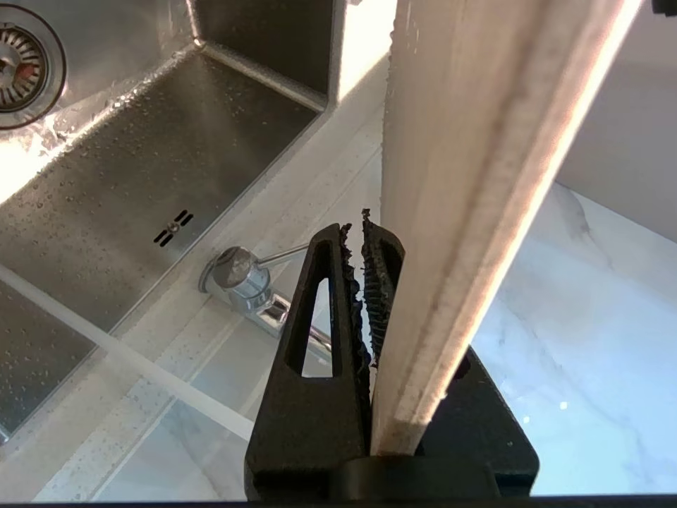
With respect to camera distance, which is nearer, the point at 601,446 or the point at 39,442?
the point at 39,442

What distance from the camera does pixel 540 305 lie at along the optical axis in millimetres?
618

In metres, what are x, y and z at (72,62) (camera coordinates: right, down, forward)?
(-0.282, -0.203, 0.462)

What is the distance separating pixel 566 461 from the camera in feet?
1.70

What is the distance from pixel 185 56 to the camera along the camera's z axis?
58.6 cm

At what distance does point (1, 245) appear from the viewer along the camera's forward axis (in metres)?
0.45

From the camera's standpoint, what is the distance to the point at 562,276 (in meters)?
0.64

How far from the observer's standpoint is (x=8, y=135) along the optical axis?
0.44 m

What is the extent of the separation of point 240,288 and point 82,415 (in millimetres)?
200

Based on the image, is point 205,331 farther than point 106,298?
Yes

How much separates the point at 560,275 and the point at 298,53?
1.508 feet

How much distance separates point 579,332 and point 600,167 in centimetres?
24.1

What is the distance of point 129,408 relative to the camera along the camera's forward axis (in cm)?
48.2

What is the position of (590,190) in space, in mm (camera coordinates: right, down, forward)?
(378, -95, 697)

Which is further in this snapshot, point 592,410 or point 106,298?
point 592,410

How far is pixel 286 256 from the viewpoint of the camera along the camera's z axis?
0.58 m

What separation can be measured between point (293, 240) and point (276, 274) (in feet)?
0.18

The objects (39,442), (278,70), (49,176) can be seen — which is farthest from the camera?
(278,70)

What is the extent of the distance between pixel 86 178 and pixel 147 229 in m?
0.10

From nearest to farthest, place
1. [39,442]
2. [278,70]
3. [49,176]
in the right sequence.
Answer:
[39,442]
[49,176]
[278,70]

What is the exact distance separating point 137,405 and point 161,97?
1.212ft

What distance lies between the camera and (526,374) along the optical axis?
1.865ft

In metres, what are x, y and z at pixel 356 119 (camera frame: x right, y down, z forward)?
(0.025, -0.197, 0.668)
